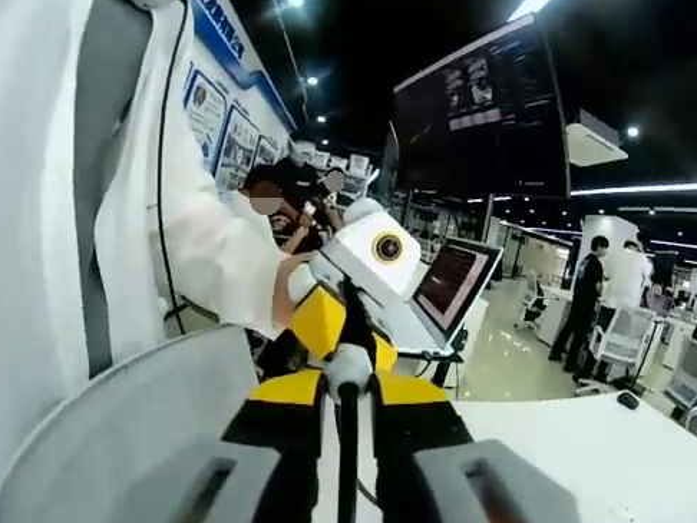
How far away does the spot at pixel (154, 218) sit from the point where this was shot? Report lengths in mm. 269 millimeters
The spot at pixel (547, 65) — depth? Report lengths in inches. 14.1 inches
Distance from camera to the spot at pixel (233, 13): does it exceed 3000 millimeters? no
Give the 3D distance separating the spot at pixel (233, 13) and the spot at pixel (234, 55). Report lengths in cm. 41.7 centimeters
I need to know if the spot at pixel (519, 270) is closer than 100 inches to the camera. no
